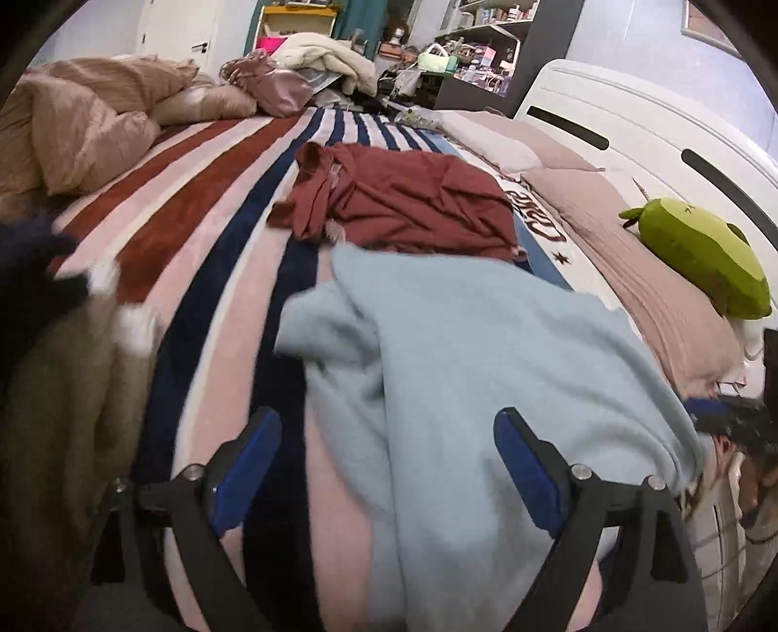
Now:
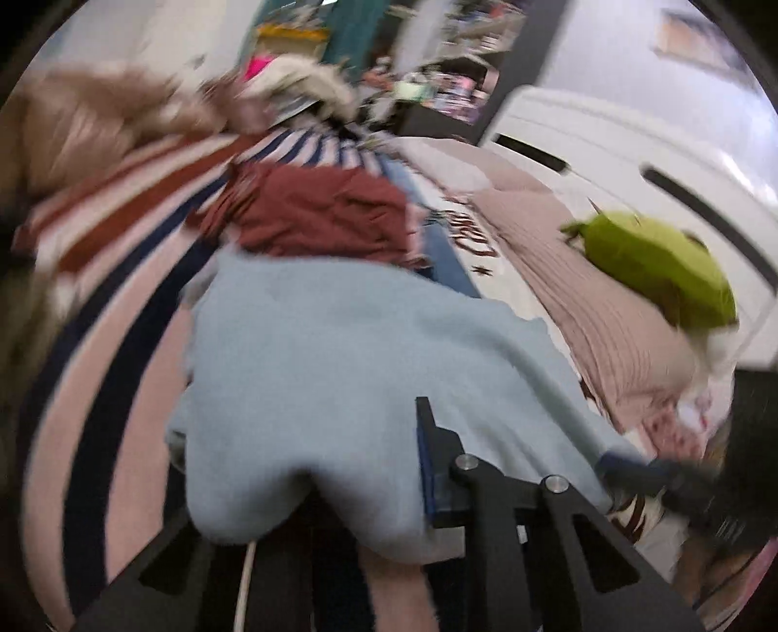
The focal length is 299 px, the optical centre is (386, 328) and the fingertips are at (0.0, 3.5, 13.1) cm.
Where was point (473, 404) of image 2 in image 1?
[611, 401]
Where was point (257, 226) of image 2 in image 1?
[365, 221]
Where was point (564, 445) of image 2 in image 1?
[669, 431]
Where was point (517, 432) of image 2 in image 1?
[645, 423]
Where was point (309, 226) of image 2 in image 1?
[421, 220]
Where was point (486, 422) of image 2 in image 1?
[622, 417]
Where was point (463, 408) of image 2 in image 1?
[604, 406]
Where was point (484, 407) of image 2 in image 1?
[619, 404]
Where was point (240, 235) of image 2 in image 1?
[346, 231]
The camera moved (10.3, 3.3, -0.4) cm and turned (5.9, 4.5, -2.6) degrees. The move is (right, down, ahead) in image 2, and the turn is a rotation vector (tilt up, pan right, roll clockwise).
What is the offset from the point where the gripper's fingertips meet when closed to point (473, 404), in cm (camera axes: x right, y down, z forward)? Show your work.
Same point in image 1: (611, 401)
Lens distortion: too large to triangulate
Depth ~ 19.8 cm
Right of the camera ~ 6.1 cm
Down from the camera ~ 5.3 cm
From the fingertips = (right, down, depth) - fingertips = (6.1, 5.3, 19.8) - (0.0, 3.5, 13.1) = (6.1, 1.8, 6.7) cm
Between the fingers? no
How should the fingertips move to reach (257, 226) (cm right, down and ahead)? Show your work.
Same point in image 1: (365, 221)
Lens distortion: too large to triangulate
Depth ~ 29.4 cm
Right of the camera ~ -14.3 cm
Down from the camera ~ -11.2 cm
From the fingertips = (right, down, depth) - fingertips = (-14.3, -11.2, 29.4) - (0.0, 3.5, 13.1) = (-14.3, -14.7, 16.3) cm
Between the fingers? no
